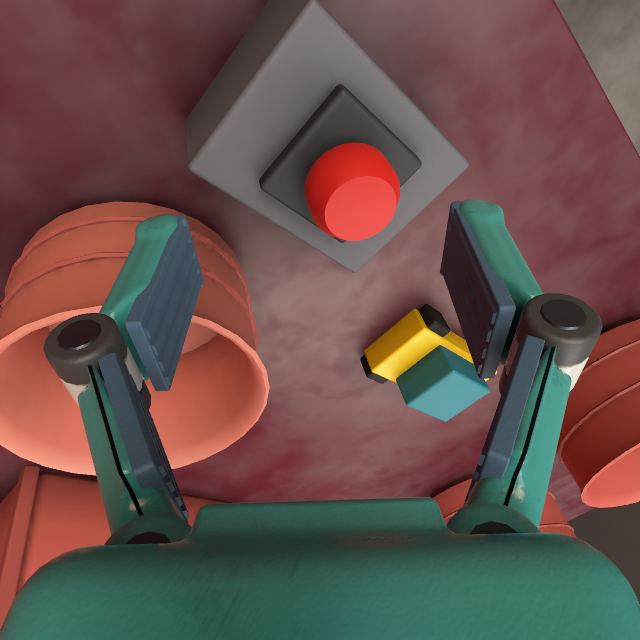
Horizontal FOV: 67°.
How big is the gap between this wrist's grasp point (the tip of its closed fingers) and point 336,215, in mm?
51

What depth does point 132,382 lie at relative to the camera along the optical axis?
3.79 inches

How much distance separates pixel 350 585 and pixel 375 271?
0.270 meters

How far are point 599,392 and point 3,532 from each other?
478 millimetres

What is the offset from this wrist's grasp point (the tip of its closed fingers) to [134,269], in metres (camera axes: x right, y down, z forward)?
(-0.044, 0.005, -0.020)

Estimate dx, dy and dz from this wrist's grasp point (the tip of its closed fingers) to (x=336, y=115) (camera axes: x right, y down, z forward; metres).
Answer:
(0.006, -0.059, 0.044)

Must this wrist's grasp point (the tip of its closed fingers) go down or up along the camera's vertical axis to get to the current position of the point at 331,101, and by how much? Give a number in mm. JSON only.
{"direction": "up", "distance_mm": 63}

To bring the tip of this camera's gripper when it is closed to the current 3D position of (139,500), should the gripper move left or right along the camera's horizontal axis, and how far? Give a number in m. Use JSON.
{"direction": "left", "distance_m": 0.030}

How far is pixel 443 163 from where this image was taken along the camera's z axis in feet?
0.700

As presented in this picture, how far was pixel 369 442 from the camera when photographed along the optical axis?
0.473 metres

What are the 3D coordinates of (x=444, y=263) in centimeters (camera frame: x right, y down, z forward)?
(3.7, -1.7, 14.2)

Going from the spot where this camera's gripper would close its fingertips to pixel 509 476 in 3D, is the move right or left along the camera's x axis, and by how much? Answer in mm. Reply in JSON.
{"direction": "right", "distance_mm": 31}

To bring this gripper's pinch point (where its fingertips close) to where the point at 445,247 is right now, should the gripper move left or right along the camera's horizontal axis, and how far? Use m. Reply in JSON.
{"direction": "right", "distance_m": 0.036}

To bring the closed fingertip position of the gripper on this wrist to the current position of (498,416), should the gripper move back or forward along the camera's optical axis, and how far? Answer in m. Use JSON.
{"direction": "back", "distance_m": 0.052}

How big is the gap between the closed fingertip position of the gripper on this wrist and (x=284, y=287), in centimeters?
17.1

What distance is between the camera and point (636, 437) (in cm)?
36.4

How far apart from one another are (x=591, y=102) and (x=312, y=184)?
0.599 feet

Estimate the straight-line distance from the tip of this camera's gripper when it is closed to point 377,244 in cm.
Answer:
10.8

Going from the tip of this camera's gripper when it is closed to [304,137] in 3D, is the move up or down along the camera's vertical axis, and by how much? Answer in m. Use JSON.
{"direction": "up", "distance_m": 0.053}

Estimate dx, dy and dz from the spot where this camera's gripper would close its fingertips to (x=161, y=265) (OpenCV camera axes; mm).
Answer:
(-39, 4, -18)
